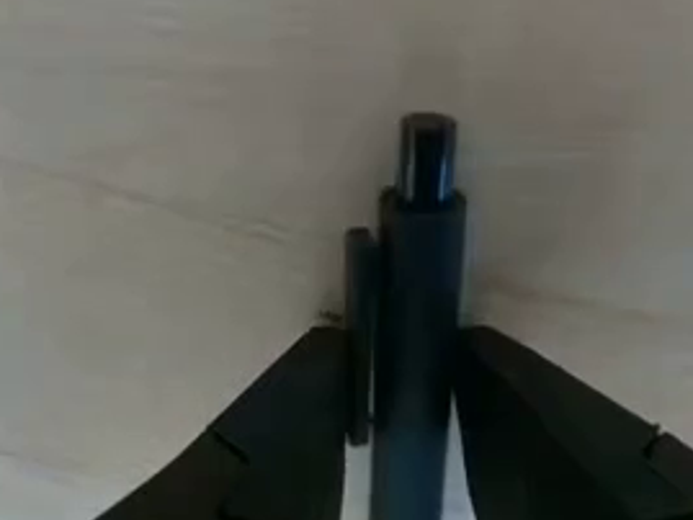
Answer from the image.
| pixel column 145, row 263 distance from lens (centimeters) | 10.5 |
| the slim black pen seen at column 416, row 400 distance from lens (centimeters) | 10.4 |
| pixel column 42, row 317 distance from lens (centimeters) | 11.0 |
